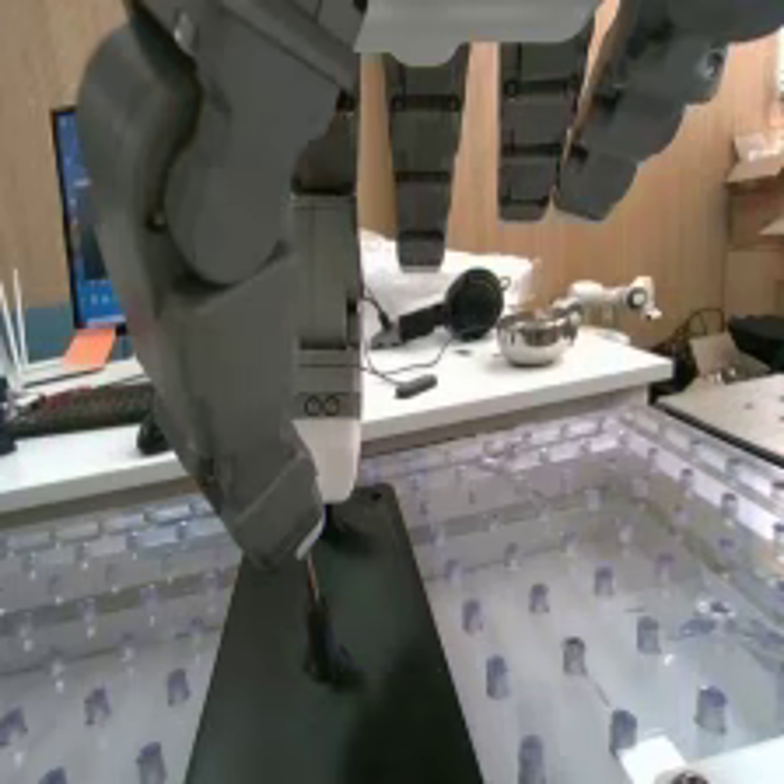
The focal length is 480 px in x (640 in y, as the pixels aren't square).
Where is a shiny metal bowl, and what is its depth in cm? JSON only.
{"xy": [533, 337], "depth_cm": 67.7}
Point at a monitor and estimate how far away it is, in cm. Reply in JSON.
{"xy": [92, 299], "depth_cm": 88.5}
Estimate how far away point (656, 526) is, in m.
0.20
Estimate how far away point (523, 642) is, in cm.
15.2
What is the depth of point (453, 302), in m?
0.89
